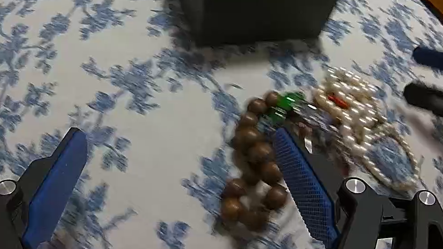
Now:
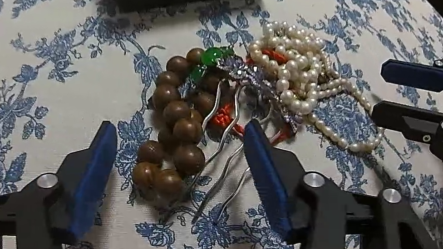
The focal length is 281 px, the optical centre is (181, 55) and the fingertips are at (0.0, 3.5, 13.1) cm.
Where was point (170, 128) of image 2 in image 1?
[254, 167]
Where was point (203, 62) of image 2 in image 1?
[279, 106]
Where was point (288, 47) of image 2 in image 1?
[347, 93]
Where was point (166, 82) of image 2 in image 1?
[249, 124]
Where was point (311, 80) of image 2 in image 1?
[365, 125]
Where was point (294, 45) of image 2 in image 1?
[352, 91]
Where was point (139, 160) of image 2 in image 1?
[224, 196]
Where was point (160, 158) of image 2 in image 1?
[242, 194]
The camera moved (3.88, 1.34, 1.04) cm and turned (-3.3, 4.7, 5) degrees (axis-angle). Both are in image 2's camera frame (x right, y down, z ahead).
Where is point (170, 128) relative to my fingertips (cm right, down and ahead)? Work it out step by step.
In image 1: (254, 167)
Lens distortion: too large to triangulate
Depth ~ 13.6 cm
Right of the camera = (x - centre x) * depth / focal length = (170 - 181) * 13.6 / 281 = -0.5 cm
Down from the camera = (y - centre y) * depth / focal length = (128 - 55) * 13.6 / 281 = 3.5 cm
From the fingertips = (right, down, depth) - fingertips = (-0.5, 3.5, 13.6) - (0.0, 3.5, 13.1) = (-0.5, 0.0, 0.5) cm
Between the fingers? yes
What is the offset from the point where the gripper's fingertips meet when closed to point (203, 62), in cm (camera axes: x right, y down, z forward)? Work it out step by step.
In image 1: (279, 106)
Lens distortion: too large to triangulate
Depth ~ 16.3 cm
Right of the camera = (x - centre x) * depth / focal length = (203 - 181) * 16.3 / 281 = 1.3 cm
Down from the camera = (y - centre y) * depth / focal length = (62 - 55) * 16.3 / 281 = 0.4 cm
From the fingertips = (right, down, depth) - fingertips = (1.3, 0.4, 16.3) - (0.0, 3.5, 13.1) = (1.3, -3.1, 3.2) cm
Between the fingers? no
